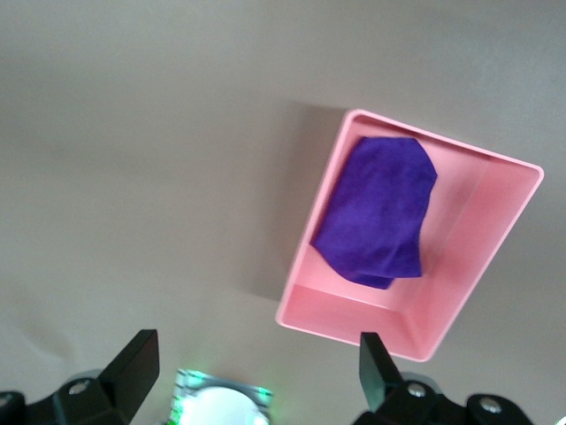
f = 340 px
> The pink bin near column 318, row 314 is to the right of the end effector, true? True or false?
true
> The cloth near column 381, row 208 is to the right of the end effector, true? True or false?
true
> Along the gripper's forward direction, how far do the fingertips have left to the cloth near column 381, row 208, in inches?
13.8 inches
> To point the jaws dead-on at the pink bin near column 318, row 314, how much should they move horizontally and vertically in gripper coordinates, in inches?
2.7 inches right, 5.7 inches down
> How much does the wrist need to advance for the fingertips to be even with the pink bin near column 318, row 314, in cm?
36.5 centimetres
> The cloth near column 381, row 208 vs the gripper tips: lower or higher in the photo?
higher
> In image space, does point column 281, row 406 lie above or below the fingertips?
below
